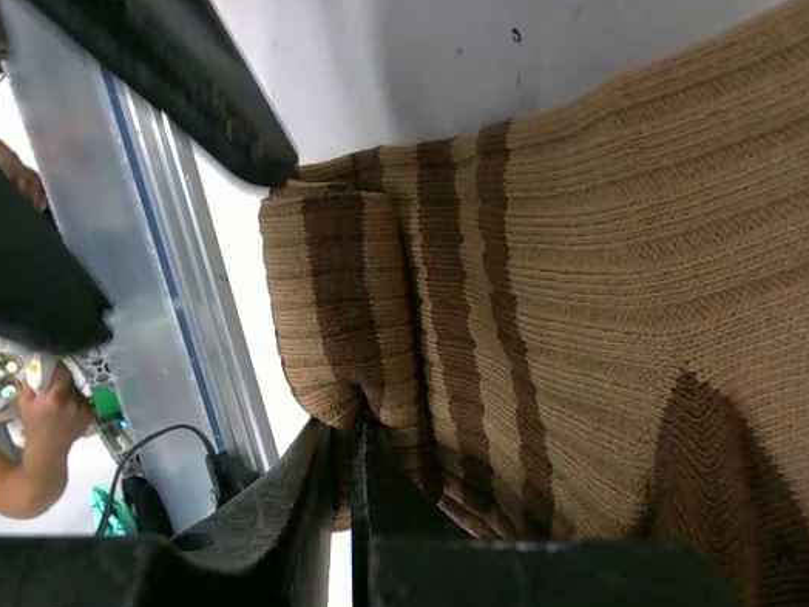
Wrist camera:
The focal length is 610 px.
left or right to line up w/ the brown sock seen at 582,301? Right.
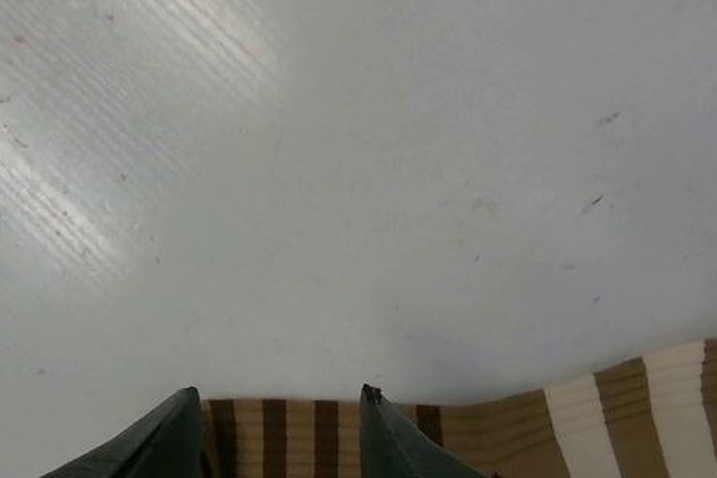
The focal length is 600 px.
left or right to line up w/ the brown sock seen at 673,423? Right.
